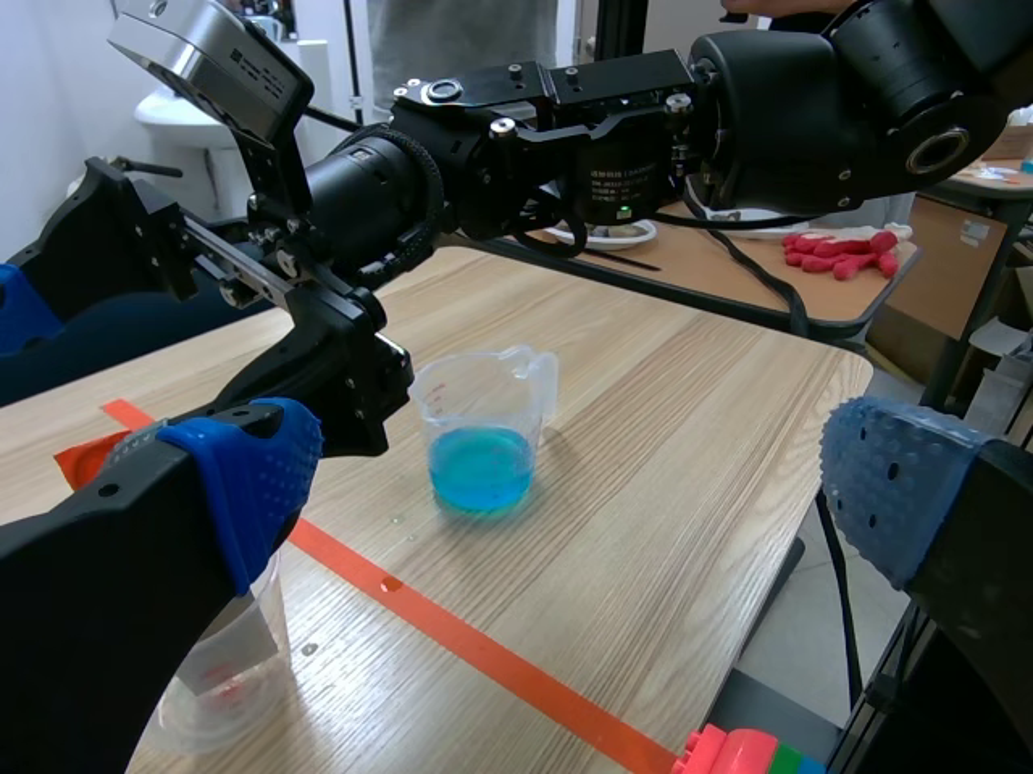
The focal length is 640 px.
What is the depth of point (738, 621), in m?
0.371
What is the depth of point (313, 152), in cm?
241.1
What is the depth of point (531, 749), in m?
0.303
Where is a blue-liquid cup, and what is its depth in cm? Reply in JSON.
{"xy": [468, 418], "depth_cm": 40.5}
